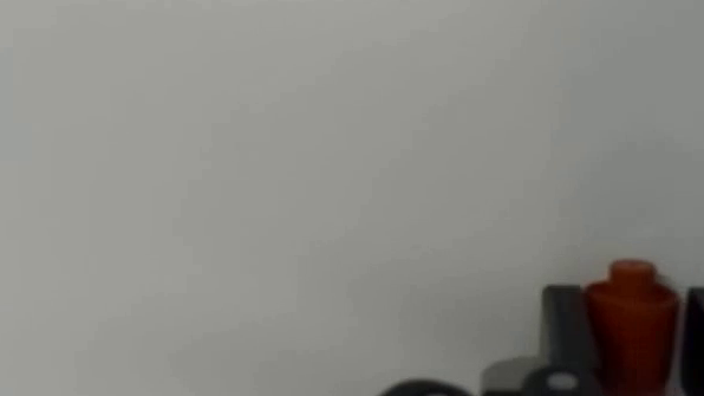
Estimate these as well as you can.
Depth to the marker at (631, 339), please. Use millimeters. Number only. 154
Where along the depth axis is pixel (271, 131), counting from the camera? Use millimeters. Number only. 171
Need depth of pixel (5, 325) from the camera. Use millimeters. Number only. 185
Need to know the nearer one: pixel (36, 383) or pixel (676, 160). pixel (676, 160)
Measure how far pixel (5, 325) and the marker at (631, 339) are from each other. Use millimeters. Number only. 125
